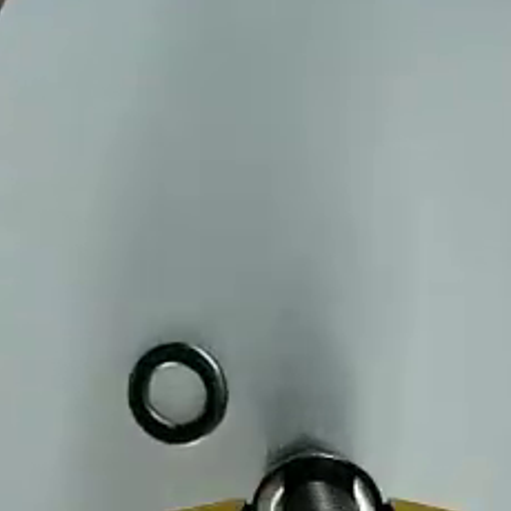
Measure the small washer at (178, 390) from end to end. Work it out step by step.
True size ~ 3.6 cm
Edges: (178, 343), (178, 443)
Apparent size = 443 - 343 = 100 px
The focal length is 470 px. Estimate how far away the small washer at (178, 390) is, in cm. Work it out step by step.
Depth = focal length * true size / apparent size = 470 * 3.6 / 100 = 16.9 cm
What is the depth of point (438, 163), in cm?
18.1
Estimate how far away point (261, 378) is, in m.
0.165
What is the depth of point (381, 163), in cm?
17.9
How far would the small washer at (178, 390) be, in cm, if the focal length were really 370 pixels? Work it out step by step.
Depth = focal length * true size / apparent size = 370 * 3.6 / 100 = 13.3 cm
